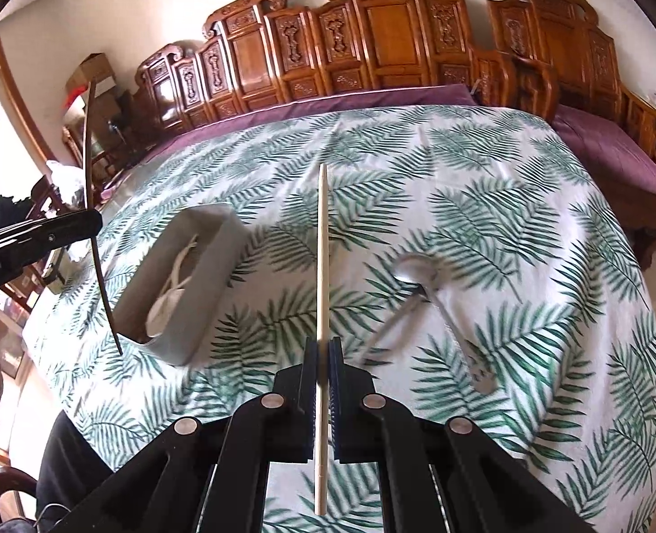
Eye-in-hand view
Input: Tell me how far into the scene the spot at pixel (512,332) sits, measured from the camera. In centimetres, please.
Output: 20.4 centimetres.
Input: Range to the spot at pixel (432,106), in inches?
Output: 20.8 inches.
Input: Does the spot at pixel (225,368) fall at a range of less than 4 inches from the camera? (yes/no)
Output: No.
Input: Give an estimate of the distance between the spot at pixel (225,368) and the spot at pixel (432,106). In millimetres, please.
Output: 642 millimetres.
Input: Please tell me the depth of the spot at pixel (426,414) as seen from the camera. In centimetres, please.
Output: 18.3 centimetres.
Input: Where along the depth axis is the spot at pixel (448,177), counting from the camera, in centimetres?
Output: 35.7 centimetres.
